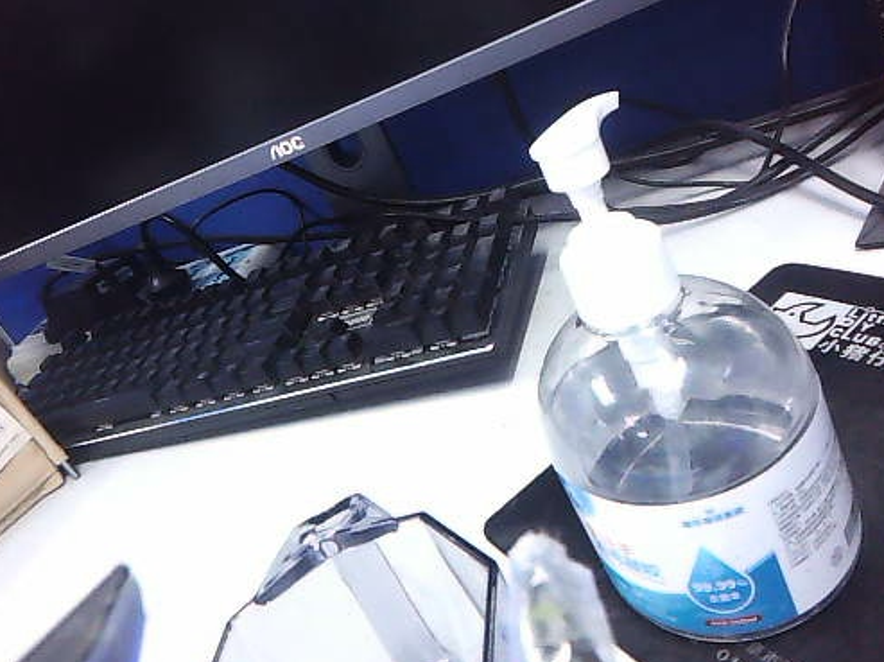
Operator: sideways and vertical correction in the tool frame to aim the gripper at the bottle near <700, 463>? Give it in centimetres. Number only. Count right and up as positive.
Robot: [9.0, -8.8]
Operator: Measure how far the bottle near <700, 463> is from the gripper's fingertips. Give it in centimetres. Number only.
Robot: 16.3
